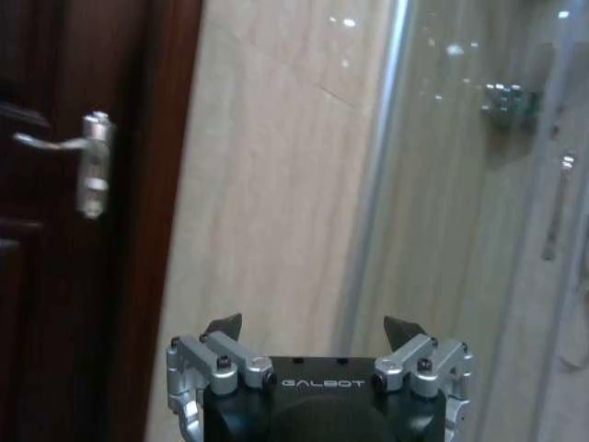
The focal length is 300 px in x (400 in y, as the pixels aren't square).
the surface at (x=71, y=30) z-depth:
50.8 centimeters.
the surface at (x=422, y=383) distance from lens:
12.5 centimeters.
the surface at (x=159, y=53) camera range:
49.6 centimeters.
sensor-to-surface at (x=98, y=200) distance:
55.8 centimeters.
